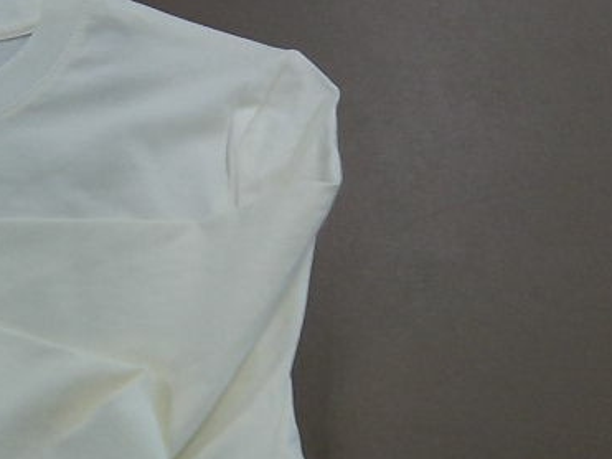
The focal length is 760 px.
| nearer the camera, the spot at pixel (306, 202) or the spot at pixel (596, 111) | spot at pixel (306, 202) |
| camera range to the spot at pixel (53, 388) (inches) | 13 |
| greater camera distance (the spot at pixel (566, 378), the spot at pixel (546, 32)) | spot at pixel (546, 32) |
